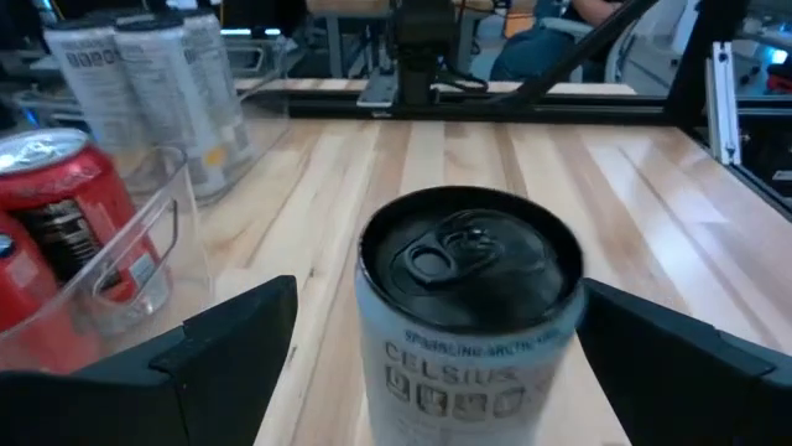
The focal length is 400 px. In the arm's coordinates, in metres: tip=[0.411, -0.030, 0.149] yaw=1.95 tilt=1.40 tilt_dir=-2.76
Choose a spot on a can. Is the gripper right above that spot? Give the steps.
Can: pixel (470, 309)
Going straight down, the gripper lands at: (436, 296)
Error right in the image ~ 0.005 m
Error up in the image ~ -0.022 m
Image right, in the arm's axes = (cos(yaw), sin(yaw)) = (cos(1.95), sin(1.95)) = (-0.370, 0.929)
Image up, in the arm's axes = (-sin(yaw), cos(yaw)) = (-0.929, -0.370)
Move = error right * image right + error up * image up = 0.005 * (-0.370, 0.929) + (-0.022) * (-0.929, -0.370) = (0.019, 0.013) m
New position = tip + move = (0.411, -0.030) + (0.019, 0.013) = (0.430, -0.017) m
Distance to move = sqrt(0.019**2 + 0.013**2) = 0.023 m
Lined up (within 0.02 m)? 0.023 >= 0.02, so no
